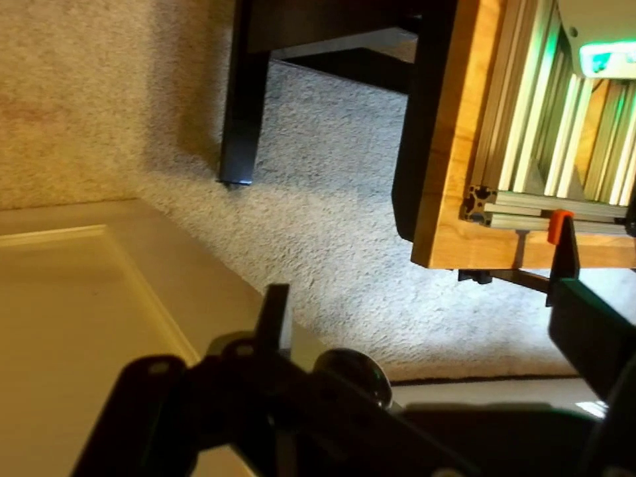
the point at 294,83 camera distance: 120.1 cm
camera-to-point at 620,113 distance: 55.6 cm
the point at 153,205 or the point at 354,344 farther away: The point at 354,344
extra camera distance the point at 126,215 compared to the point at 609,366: 83.4 cm
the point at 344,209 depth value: 135.5 cm
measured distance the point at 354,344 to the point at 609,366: 138.6 cm
